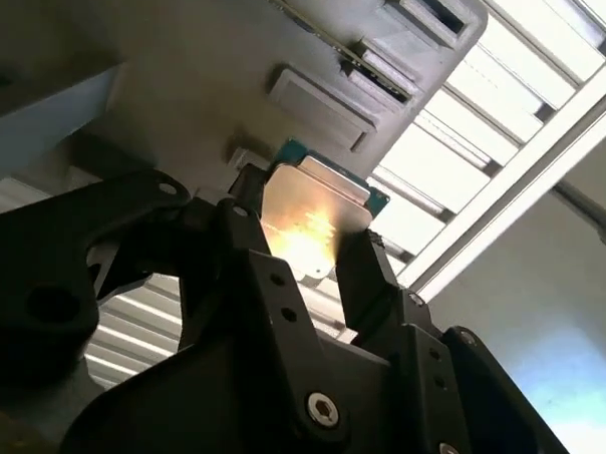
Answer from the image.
Estimate the distance that separates pixel (x=445, y=207) and pixel (x=297, y=189).
1) 314 millimeters 2) 1293 millimeters 3) 637 millimeters 4) 155 millimeters
4
Estimate the distance that separates pixel (x=264, y=19) and the cpu located at (x=311, y=215).
1) 173 millimeters 2) 111 millimeters
2
Estimate the distance that separates pixel (x=391, y=239) and pixel (x=507, y=147).
1) 89 millimeters 2) 42 millimeters
1
Estimate the distance that separates pixel (x=556, y=250) and pixel (x=271, y=136).
1) 6140 millimeters 2) 1408 millimeters 3) 2940 millimeters 4) 674 millimeters
2
